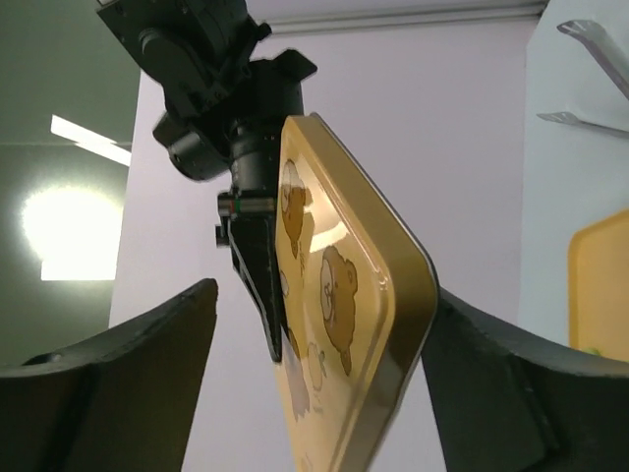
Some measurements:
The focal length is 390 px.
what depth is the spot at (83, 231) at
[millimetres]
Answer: 1922 millimetres
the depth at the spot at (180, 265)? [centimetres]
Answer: 89.9 centimetres
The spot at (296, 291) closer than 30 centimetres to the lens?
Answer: Yes
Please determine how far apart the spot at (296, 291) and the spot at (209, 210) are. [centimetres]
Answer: 76.7 centimetres
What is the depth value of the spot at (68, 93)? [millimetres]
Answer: 1974 millimetres
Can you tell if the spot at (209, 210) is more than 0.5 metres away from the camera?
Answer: Yes
